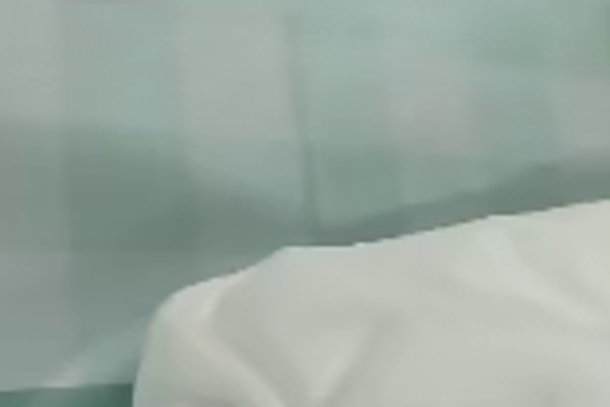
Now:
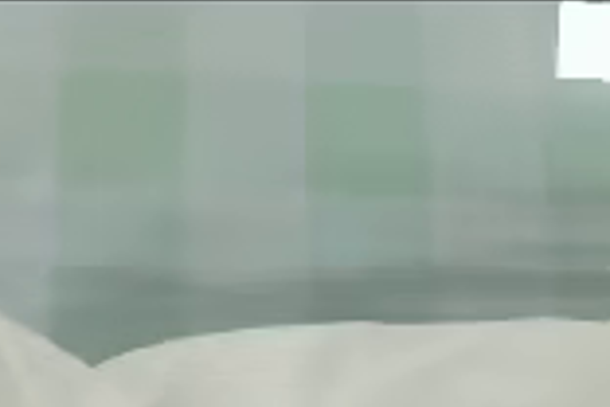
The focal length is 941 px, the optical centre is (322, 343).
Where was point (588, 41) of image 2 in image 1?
out of view
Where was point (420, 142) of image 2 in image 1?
out of view
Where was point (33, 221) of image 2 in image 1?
out of view
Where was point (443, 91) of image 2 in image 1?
out of view
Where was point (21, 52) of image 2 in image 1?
out of view
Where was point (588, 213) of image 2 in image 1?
out of view
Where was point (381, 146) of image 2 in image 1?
out of view
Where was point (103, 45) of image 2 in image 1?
out of view
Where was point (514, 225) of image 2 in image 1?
out of view
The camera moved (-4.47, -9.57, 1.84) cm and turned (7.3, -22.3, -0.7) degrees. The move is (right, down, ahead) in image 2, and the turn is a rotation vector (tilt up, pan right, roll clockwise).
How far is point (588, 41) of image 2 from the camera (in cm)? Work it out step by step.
Match in image 1: out of view, so can't triangulate
Estimated depth ≈ 33.2 cm
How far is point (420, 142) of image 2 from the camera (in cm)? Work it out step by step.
Match in image 1: out of view, so can't triangulate
Estimated depth ≈ 31.0 cm
